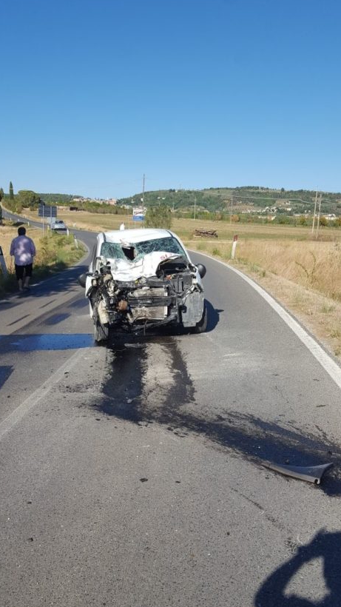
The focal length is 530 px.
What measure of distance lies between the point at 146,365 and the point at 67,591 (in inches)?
167

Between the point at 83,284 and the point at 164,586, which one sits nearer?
the point at 164,586

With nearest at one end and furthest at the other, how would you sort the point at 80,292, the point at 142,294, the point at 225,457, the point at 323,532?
1. the point at 323,532
2. the point at 225,457
3. the point at 142,294
4. the point at 80,292

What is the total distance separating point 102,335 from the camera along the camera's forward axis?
7708 millimetres

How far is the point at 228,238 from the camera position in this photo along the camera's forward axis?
60.9 meters

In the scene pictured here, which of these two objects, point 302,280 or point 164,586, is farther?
point 302,280

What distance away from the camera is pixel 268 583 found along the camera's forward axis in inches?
101

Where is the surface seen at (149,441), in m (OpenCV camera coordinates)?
(-0.17, 1.14, 4.29)

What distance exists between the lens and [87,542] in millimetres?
2899

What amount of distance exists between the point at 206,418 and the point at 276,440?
0.75m

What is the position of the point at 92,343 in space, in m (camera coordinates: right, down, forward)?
(-1.21, 0.61, 8.09)

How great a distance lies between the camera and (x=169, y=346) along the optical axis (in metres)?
7.79

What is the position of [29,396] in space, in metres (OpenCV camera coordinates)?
(-1.49, 0.99, 5.51)

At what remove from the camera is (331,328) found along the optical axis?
861 cm

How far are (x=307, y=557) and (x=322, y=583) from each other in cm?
20

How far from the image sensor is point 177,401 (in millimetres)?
5279

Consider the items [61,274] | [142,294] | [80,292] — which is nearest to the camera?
[142,294]

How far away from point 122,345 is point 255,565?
535 cm

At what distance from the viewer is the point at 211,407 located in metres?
5.11

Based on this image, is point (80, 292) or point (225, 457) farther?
point (80, 292)

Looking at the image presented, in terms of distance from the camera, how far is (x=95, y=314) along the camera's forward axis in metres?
7.84

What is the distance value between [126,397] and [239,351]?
2.37 m

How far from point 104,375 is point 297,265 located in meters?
13.5
